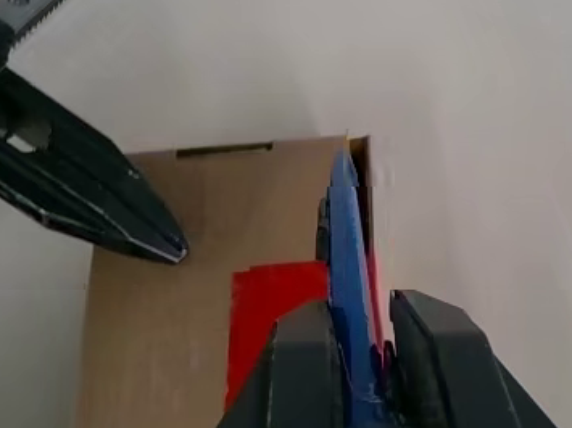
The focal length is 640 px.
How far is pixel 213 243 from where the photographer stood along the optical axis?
0.681ft

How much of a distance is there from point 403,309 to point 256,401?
0.087 feet

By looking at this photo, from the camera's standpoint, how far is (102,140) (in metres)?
0.200

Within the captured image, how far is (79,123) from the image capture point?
0.200m

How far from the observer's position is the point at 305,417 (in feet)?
0.206

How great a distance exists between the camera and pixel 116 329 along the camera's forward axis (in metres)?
0.198

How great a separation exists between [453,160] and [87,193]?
161 millimetres

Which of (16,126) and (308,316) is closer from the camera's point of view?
(308,316)

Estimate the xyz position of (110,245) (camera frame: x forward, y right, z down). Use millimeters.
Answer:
(198, -53, 10)

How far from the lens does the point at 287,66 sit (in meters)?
0.321

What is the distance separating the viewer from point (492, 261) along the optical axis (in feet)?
0.833

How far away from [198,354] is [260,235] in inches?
1.68

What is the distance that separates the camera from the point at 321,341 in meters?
0.074

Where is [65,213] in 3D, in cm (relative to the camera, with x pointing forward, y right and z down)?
(19.0, -6.4, 0.0)

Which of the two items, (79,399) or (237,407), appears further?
(79,399)

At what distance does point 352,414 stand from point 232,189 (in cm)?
15.1

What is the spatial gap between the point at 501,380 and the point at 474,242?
0.657 feet

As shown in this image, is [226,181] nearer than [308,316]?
No

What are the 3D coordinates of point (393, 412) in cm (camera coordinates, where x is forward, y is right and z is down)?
(7.2, 1.3, 2.3)

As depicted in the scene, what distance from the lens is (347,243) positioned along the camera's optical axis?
0.099 metres

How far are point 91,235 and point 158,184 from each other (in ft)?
0.109
